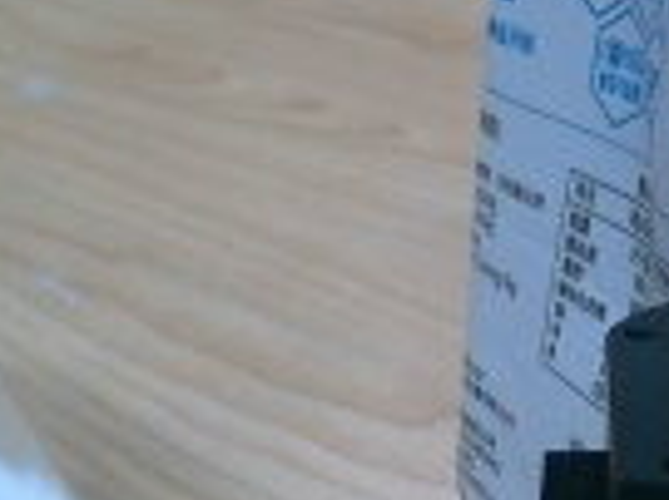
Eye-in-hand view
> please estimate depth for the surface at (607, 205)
14.9 cm
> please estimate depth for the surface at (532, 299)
16.7 cm
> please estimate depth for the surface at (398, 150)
37.9 cm
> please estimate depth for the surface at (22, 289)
36.3 cm
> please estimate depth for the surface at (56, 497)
23.9 cm
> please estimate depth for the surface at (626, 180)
14.3 cm
